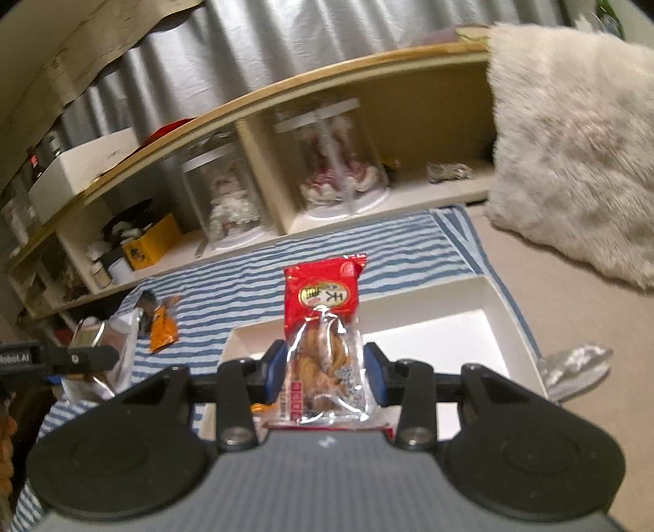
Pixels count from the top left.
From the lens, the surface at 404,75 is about 63 centimeters away.
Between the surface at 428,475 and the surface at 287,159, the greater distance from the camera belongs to the surface at 287,159.
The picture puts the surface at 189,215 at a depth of 94 centimeters.
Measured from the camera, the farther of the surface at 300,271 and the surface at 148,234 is the surface at 148,234.
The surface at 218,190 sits 64 centimeters from the camera.
